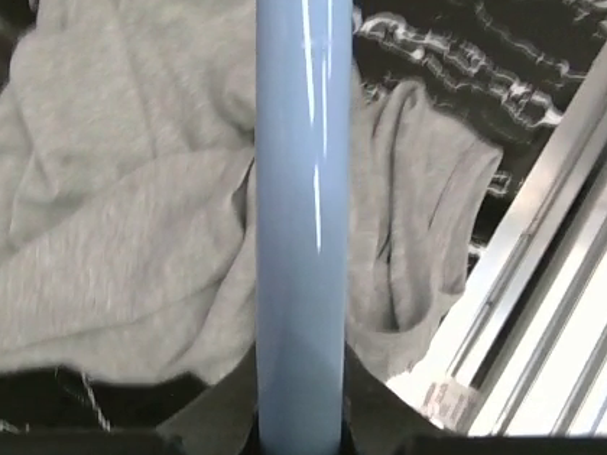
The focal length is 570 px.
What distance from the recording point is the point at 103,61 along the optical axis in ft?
1.080

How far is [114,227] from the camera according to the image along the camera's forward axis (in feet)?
1.031

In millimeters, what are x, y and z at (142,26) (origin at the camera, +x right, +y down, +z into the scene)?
(-95, -119, 342)

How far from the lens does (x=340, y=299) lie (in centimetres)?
7.8

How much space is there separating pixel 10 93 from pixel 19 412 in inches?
7.09

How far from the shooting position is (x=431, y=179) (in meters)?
0.324

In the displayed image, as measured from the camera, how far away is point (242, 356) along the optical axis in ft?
0.370

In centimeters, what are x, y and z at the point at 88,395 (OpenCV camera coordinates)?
(-12.1, 9.5, 31.3)

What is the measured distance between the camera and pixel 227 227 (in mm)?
296

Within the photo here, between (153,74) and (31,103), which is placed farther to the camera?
(153,74)

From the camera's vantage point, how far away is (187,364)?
0.297 metres

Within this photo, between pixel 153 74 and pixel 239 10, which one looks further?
pixel 239 10

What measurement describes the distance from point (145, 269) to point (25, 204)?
0.256 feet

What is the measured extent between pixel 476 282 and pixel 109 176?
0.223 metres

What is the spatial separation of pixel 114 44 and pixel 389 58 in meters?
0.171

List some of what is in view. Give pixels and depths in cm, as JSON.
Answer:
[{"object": "grey cloth", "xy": [96, 228], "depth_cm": 31.3}, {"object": "blue bar", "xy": [305, 200], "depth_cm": 7.5}]

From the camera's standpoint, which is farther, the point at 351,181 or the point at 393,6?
the point at 393,6

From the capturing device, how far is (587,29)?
0.385 m
